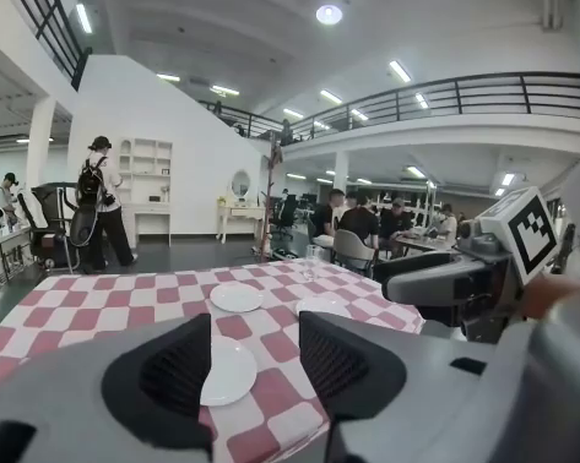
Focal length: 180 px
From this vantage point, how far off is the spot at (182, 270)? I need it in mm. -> 2115 mm
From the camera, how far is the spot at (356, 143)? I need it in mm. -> 4201 mm
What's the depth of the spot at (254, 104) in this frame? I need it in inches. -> 295.0 in
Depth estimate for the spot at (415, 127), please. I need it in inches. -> 121.5 in
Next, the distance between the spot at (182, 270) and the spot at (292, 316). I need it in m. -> 2.165 m
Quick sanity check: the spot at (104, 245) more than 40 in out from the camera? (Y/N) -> Y
